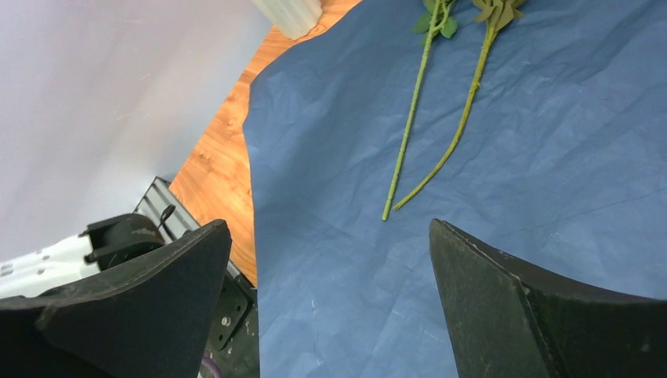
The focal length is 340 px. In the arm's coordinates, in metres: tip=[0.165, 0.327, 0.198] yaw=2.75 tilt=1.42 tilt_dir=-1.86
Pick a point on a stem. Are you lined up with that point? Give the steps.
Stem: pixel (489, 38)
Where the gripper would land if lowered vertically: (446, 296)
Error right in the image ≈ 0.092 m
Error up in the image ≈ 0.246 m
Image right, in the arm's axes = (cos(yaw), sin(yaw)) = (cos(2.75), sin(2.75)) = (-0.924, 0.382)
Image up, in the arm's axes = (-sin(yaw), cos(yaw)) = (-0.382, -0.924)
Move = error right * image right + error up * image up = 0.092 * (-0.924, 0.382) + 0.246 * (-0.382, -0.924) = (-0.179, -0.192) m
New position = tip + move = (0.165, 0.327) + (-0.179, -0.192) = (-0.014, 0.135) m
Distance to move = sqrt((-0.179)^2 + (-0.192)^2) = 0.262 m
Lined up (within 0.02 m)? 0.262 >= 0.02, so no
